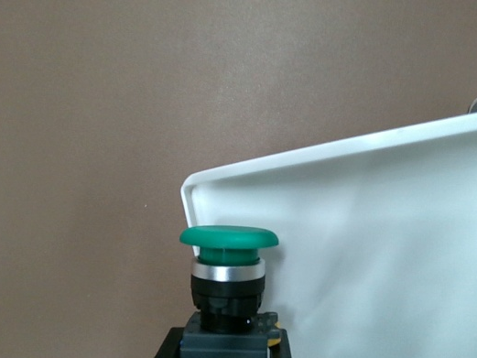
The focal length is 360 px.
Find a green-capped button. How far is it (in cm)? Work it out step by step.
Position in the image: (225, 244)
Endpoints: (185, 243), (265, 247)
Apparent span = √((265 − 185)² + (247 − 243)²) = 80 px
True span ≈ 3.2 cm
Distance = focal length × true span ÷ apparent span = 360 × 3.2 ÷ 80 = 14.4 cm
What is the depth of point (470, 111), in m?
0.222
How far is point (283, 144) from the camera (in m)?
0.240
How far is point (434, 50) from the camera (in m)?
0.220
